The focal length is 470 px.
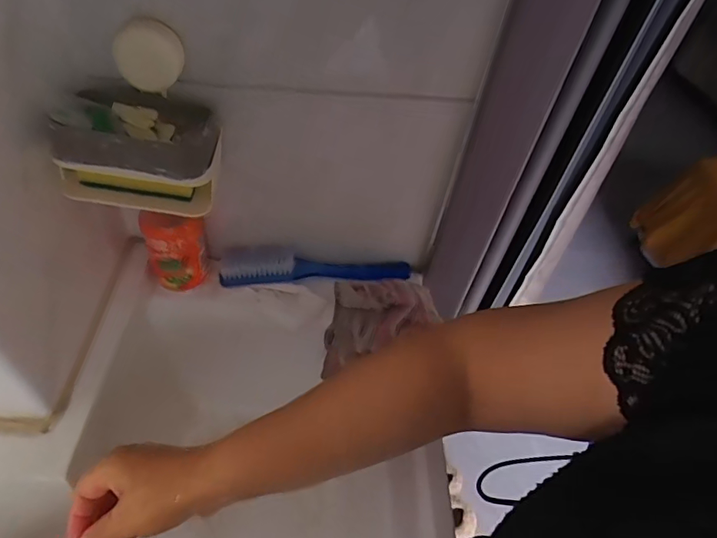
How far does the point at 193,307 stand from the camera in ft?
1.829

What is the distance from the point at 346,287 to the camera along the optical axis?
537 millimetres

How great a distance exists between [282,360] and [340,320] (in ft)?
0.455

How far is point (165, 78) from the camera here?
1.312ft

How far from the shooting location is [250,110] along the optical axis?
45.5 cm

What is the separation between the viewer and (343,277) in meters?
0.588

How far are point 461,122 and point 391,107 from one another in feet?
0.233

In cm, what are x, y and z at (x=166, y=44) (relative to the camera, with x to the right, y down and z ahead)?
(-16.4, -19.0, 38.5)

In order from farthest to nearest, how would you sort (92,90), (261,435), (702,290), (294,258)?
1. (294,258)
2. (92,90)
3. (261,435)
4. (702,290)

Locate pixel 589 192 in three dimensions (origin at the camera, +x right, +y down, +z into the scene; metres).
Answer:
(0.412, -0.138, 0.895)

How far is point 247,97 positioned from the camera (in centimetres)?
44.2

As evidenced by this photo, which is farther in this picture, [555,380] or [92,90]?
[92,90]

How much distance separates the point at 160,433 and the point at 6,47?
0.510 meters

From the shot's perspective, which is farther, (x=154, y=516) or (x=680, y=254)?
(x=680, y=254)

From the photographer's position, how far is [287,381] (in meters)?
0.657

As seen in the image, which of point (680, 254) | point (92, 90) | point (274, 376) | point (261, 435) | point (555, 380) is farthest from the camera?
point (680, 254)

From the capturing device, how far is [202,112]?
0.420m

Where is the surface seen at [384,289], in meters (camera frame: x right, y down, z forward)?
(0.027, 0.023, 0.534)

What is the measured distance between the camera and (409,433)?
0.357 meters

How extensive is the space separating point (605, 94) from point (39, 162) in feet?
2.346

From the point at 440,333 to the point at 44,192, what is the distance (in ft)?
1.113

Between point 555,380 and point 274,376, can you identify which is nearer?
point 555,380

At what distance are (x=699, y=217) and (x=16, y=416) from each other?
78.97 inches
